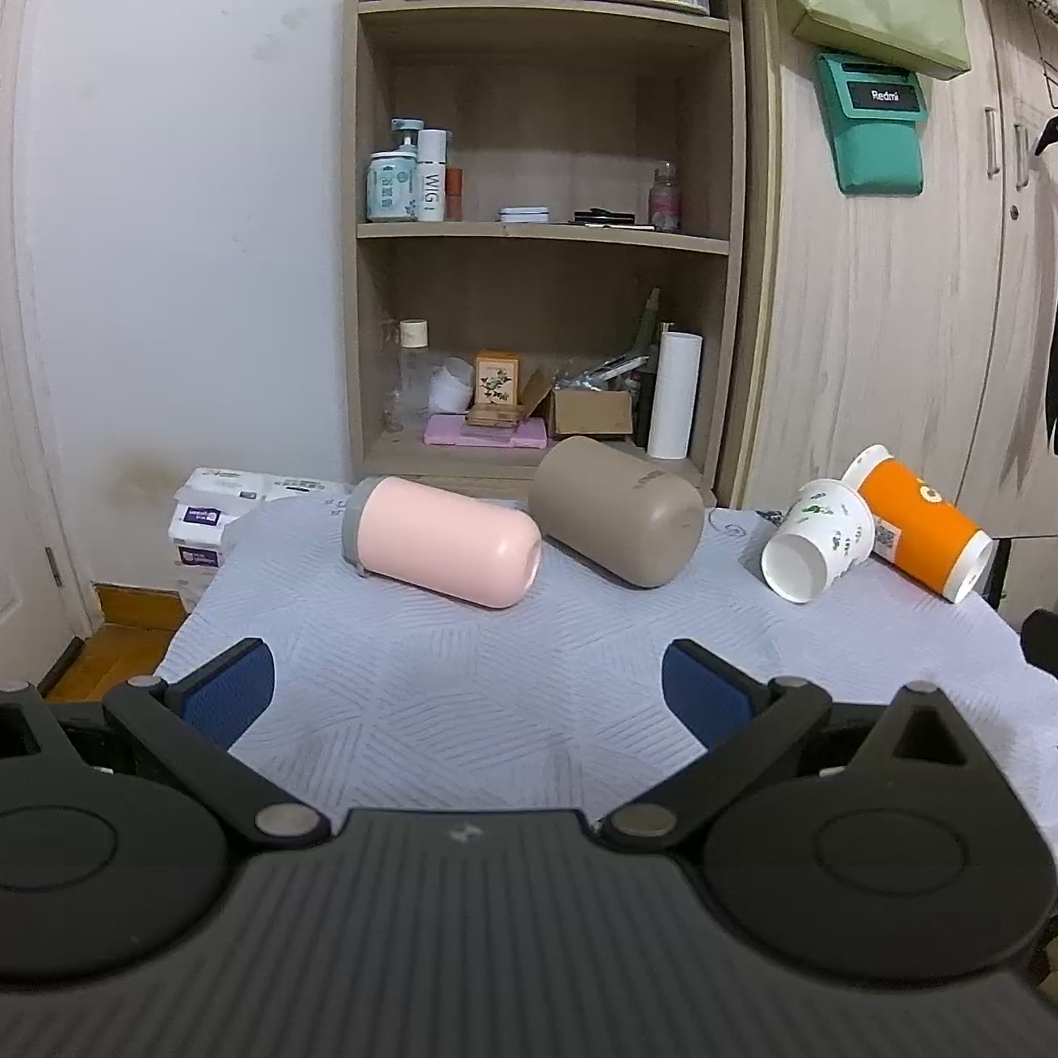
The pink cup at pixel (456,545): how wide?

5.9 cm

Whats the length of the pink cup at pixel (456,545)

12.0 cm

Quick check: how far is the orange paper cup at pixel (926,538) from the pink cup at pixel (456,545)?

35.6 cm

